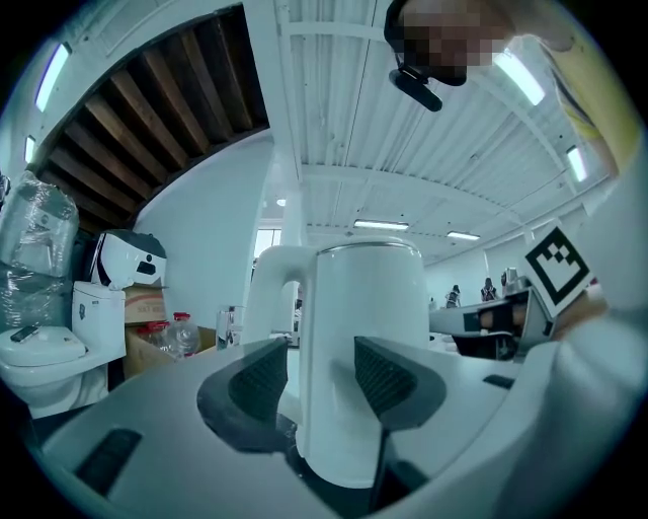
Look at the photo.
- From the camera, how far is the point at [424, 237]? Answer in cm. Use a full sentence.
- The point at [424, 237] has a depth from the camera of 419.7 cm.
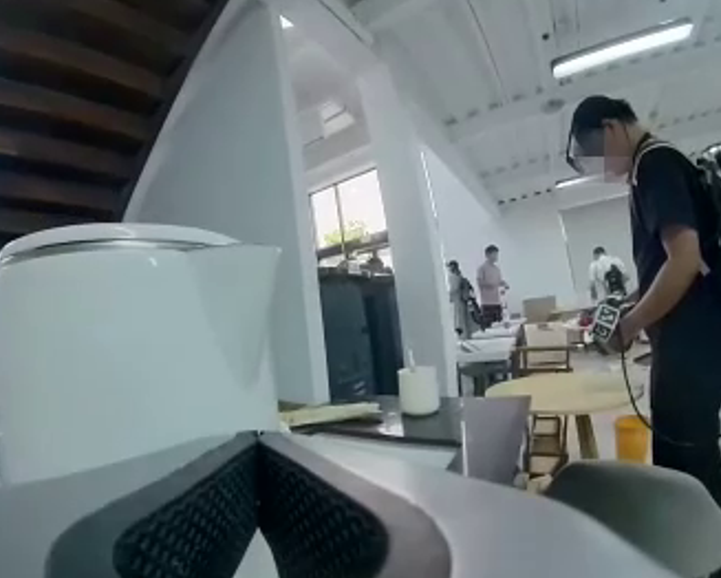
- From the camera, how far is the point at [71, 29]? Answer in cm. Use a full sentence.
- The point at [71, 29] has a depth from the camera of 97.7 cm.
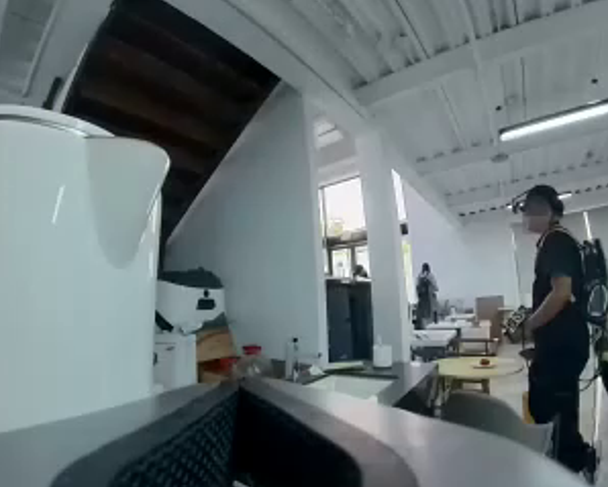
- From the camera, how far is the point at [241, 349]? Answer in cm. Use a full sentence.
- The point at [241, 349] has a depth from the camera of 220.8 cm.
